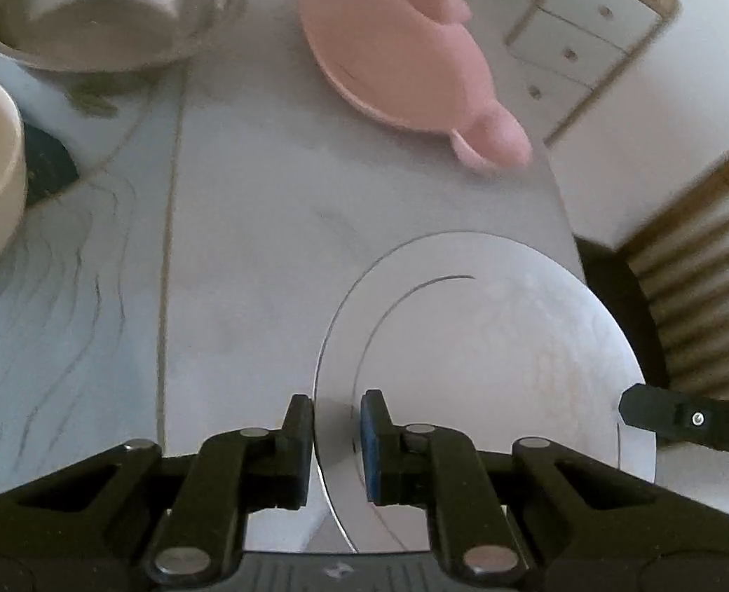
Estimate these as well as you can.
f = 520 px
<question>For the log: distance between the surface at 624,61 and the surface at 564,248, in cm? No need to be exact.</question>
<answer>94 cm</answer>
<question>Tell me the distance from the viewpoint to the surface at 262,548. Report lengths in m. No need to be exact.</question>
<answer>0.22 m</answer>
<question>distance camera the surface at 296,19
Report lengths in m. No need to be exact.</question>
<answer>0.39 m</answer>
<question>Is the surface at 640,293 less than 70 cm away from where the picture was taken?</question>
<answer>No</answer>
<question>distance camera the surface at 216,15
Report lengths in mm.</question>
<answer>301 mm</answer>
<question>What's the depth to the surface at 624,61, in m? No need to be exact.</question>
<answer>1.04 m</answer>
